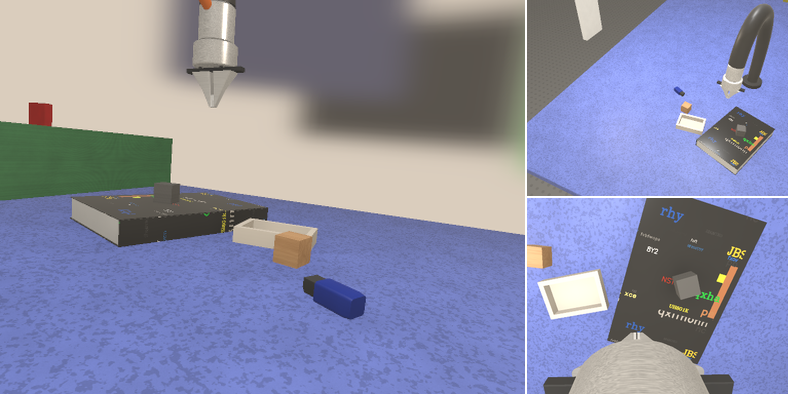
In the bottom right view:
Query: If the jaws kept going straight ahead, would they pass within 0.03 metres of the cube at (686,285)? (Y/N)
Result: N
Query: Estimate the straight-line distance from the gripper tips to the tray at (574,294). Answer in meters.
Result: around 0.211 metres
